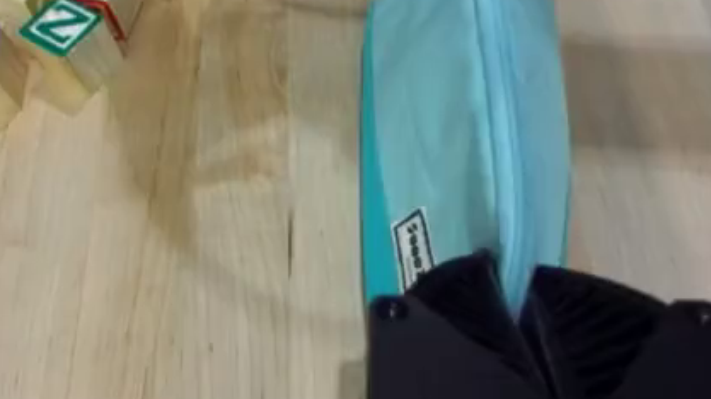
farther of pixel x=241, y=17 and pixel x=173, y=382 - pixel x=241, y=17
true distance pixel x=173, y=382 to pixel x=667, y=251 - 8.9 in
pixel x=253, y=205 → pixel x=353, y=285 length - 2.4 in
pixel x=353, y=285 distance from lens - 10.8 in
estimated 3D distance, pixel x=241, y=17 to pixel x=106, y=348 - 7.3 in
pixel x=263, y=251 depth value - 11.1 in
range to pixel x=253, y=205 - 11.5 in
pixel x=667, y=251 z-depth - 11.1 in
